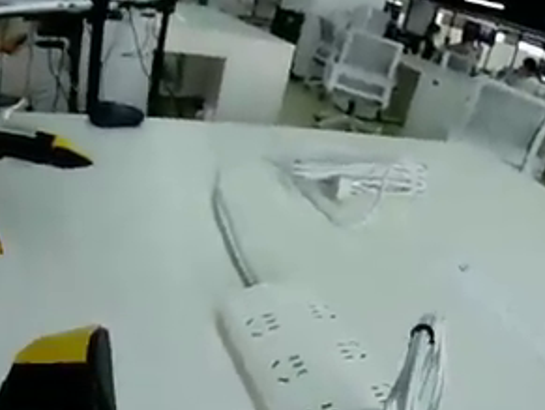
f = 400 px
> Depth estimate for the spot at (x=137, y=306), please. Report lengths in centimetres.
About 32.2 centimetres.
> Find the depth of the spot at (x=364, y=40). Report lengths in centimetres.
About 281.8 centimetres.
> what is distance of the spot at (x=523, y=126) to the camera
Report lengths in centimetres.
About 161.9 centimetres.
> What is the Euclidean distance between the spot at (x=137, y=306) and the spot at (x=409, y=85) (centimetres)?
About 331.9 centimetres.
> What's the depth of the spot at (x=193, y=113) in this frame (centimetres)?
About 246.8 centimetres.
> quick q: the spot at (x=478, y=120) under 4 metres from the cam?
Yes.
